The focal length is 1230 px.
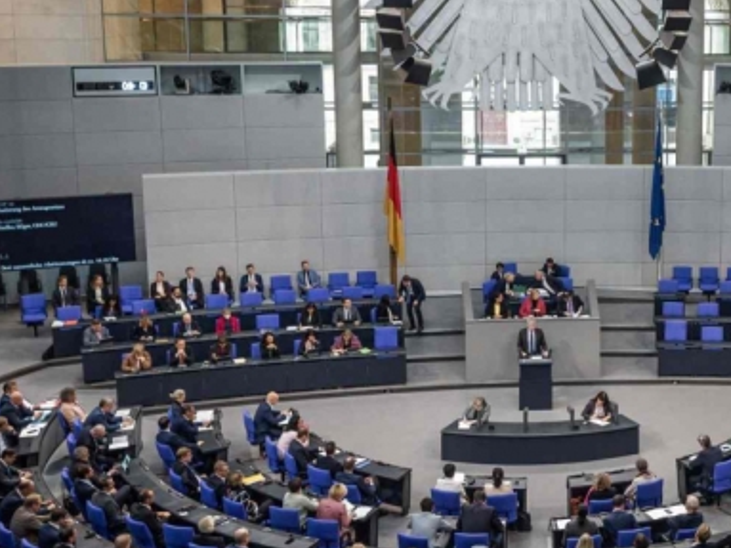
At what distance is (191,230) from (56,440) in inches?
267

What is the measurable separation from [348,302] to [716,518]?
27.3 feet

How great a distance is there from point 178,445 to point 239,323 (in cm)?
564

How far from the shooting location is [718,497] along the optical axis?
1532 cm

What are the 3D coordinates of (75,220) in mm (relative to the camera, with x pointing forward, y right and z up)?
(23925, -5438, 1014)

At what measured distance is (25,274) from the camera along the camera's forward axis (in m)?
24.8

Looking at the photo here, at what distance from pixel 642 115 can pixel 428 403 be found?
10.6m

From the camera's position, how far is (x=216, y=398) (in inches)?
791

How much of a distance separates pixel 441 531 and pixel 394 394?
690 cm

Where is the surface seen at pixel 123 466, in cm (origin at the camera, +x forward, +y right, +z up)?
(1523, -289, -232)

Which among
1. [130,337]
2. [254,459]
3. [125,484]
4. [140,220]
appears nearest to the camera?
[125,484]

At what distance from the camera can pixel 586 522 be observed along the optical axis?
13015mm

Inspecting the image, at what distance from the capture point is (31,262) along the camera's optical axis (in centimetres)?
2381

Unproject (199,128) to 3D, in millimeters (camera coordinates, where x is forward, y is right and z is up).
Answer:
(26170, -3440, 3032)

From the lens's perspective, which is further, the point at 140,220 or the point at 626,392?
the point at 140,220

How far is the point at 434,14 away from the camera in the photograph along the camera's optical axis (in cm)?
2387

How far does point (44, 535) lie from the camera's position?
12.7 m

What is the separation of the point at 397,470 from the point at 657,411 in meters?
5.46

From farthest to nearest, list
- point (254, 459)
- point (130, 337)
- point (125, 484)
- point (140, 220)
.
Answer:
point (140, 220), point (130, 337), point (254, 459), point (125, 484)

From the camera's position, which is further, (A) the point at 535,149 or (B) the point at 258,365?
(A) the point at 535,149

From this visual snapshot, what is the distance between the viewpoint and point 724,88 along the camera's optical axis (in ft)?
84.4

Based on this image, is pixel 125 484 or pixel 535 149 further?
pixel 535 149

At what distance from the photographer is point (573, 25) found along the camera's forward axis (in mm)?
23811
